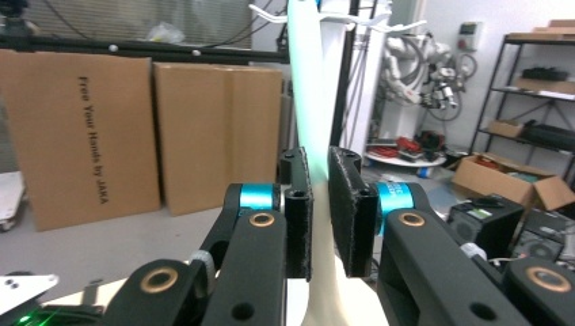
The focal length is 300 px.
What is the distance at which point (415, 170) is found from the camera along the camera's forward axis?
283.5cm

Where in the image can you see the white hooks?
[275, 18]

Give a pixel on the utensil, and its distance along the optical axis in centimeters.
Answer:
(307, 82), 11.1 centimeters

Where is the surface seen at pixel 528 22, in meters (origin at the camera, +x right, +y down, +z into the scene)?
(1.959, -1.137, 2.381)

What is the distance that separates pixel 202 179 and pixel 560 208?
2468mm

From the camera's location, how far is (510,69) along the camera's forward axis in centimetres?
253.5

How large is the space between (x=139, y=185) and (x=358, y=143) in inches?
67.05

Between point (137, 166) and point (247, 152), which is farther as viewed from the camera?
point (247, 152)

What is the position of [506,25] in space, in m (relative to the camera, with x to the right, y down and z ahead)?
(1.870, -1.170, 2.495)

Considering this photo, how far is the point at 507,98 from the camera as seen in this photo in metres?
2.621

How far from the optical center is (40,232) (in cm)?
160.1

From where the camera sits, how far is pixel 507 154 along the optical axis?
8.825 feet

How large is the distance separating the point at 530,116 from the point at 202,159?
2726 millimetres

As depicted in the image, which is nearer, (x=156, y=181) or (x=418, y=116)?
(x=156, y=181)

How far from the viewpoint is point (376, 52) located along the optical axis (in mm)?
2203

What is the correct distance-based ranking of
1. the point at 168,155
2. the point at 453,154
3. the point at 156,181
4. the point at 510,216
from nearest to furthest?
the point at 510,216
the point at 168,155
the point at 156,181
the point at 453,154

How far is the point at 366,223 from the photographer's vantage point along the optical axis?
0.076 m

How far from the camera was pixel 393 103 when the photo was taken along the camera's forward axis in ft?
9.401

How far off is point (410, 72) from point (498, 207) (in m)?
1.546
